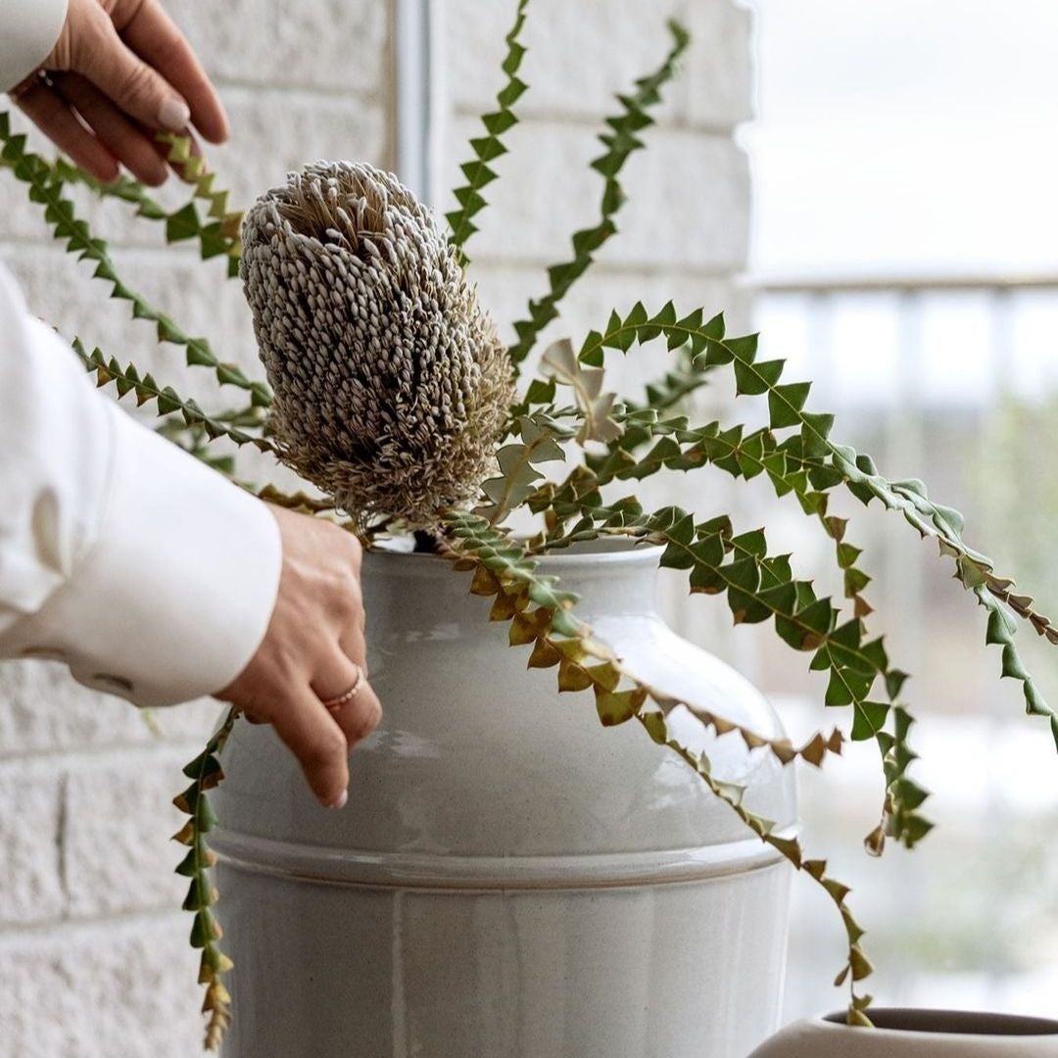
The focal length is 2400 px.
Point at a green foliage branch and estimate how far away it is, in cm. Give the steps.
Pixel: (633, 696)
Edges: (447, 513), (870, 966)
Apparent size = √((870 - 447)² + (966 - 513)²) = 620 px
True size ≈ 25.5 cm
Distance from the camera = focal length × true size / apparent size = 2400 × 25.5 / 620 = 98.7 cm
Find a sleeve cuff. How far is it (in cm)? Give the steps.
Pixel: (168, 580)
Edges: (135, 702), (197, 461)
Apparent size = √((197 - 135)² + (702 - 461)²) = 249 px
True size ≈ 9.4 cm
Distance from the camera = focal length × true size / apparent size = 2400 × 9.4 / 249 = 90.6 cm
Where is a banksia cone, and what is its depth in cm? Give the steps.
Pixel: (372, 346)
Edges: (306, 168), (436, 517)
Apparent size = √((436 - 306)² + (517 - 168)²) = 372 px
True size ≈ 16.4 cm
Distance from the camera = focal length × true size / apparent size = 2400 × 16.4 / 372 = 105.8 cm
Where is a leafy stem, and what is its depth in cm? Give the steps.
Pixel: (201, 878)
Edges: (211, 1049), (229, 710)
Apparent size = √((229 - 211)² + (1049 - 710)²) = 339 px
True size ≈ 14.9 cm
Distance from the camera = focal length × true size / apparent size = 2400 × 14.9 / 339 = 105.5 cm
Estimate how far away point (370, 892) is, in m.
1.052
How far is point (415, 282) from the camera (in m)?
1.048
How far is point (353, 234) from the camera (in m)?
1.047
